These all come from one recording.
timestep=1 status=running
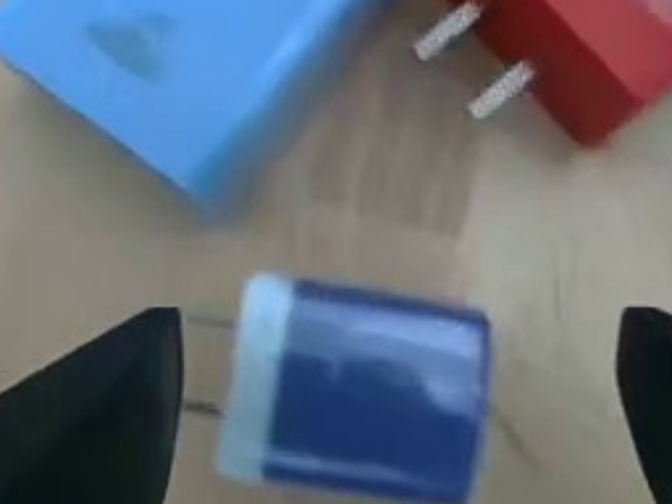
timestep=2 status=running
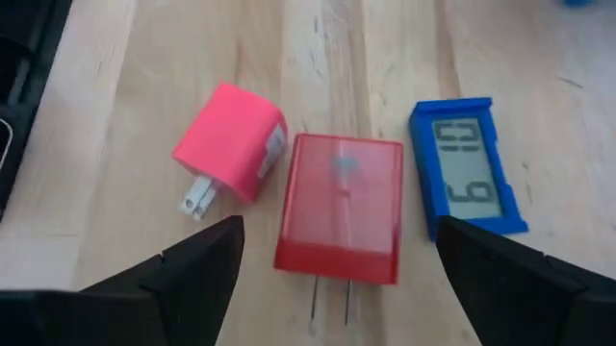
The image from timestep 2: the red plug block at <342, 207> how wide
Best guess: 0.043 m.
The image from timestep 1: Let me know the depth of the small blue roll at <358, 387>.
Maybe 0.109 m.
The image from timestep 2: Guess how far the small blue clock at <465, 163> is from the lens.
The camera is 0.133 m from the small blue clock at <465, 163>.
